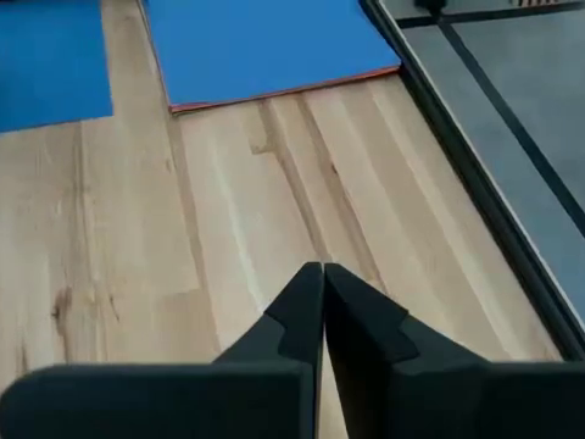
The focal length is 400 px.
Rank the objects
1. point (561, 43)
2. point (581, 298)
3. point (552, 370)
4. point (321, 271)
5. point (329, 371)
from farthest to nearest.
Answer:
point (561, 43) → point (581, 298) → point (329, 371) → point (321, 271) → point (552, 370)

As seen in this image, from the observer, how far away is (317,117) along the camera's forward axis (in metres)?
0.49

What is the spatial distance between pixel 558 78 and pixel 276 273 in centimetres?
243.1

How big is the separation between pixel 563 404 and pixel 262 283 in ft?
1.17

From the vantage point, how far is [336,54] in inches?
21.22

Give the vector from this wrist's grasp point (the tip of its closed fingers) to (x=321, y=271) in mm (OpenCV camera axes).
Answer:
(-2, -6, -11)

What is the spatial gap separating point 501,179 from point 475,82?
1.980ft

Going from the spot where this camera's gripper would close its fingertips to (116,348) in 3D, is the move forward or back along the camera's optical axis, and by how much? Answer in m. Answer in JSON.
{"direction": "forward", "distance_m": 0.233}

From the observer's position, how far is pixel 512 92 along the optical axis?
2.06 m

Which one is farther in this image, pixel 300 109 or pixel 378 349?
pixel 300 109

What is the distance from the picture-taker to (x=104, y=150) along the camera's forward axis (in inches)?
17.13

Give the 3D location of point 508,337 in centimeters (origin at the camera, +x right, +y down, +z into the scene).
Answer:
(20.9, 11.3, 38.4)

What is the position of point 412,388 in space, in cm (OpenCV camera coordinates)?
(1.5, 2.2, 5.1)

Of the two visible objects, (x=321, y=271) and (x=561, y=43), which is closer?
(x=321, y=271)

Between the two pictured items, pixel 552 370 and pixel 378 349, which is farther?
pixel 378 349

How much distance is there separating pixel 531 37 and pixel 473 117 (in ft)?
2.77

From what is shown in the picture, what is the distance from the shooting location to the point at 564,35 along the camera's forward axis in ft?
7.69

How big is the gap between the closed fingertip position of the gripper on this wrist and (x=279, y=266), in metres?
0.29

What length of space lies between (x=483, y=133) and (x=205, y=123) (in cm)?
176.5

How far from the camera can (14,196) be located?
397mm

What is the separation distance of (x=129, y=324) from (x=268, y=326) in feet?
1.07

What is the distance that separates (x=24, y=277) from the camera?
0.36 metres

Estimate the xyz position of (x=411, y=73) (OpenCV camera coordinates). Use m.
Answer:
(0.158, -0.194, 0.531)

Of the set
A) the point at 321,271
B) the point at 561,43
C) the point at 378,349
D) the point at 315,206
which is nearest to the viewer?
the point at 378,349

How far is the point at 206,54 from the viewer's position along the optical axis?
51.4 cm

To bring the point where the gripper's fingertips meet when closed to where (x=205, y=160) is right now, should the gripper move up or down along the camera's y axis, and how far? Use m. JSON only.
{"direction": "up", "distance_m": 0.085}

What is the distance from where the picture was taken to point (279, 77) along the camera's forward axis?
1.670 ft
